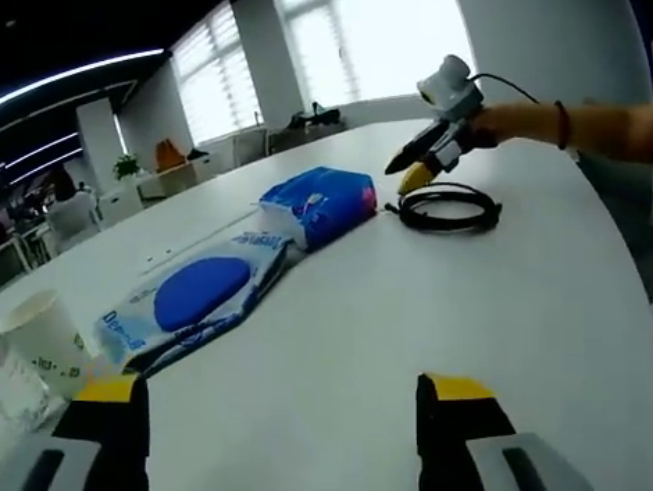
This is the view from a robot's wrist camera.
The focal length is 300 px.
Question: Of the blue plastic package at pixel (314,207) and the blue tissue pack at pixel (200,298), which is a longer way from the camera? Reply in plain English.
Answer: Of the blue plastic package at pixel (314,207) and the blue tissue pack at pixel (200,298), the one sitting further away is the blue plastic package.

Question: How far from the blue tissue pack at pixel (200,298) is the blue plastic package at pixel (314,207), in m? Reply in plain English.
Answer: Going straight from the blue plastic package at pixel (314,207) to the blue tissue pack at pixel (200,298) covers 0.164 m.

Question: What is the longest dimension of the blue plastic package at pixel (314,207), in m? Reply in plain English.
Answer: Judging from the image, the blue plastic package at pixel (314,207) is about 0.148 m long.

